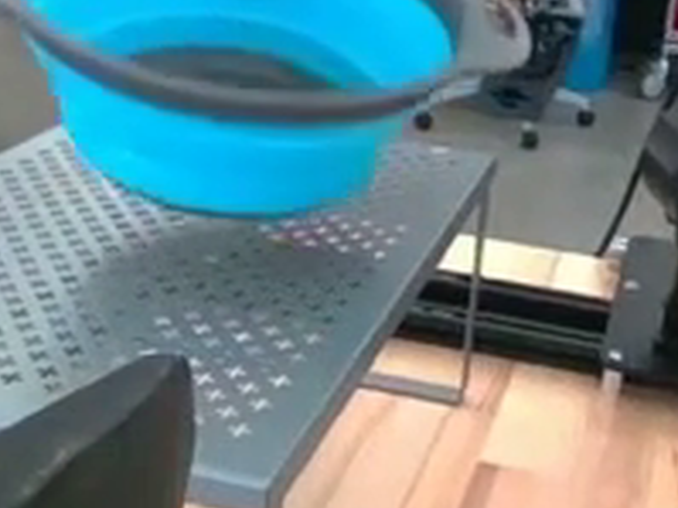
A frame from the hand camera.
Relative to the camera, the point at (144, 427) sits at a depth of 9 cm.
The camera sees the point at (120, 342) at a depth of 39 cm.
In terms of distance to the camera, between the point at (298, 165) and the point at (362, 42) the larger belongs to the point at (362, 42).
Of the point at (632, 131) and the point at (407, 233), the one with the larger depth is the point at (632, 131).
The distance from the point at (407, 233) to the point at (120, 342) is 15 cm.
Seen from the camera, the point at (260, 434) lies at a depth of 34 cm.
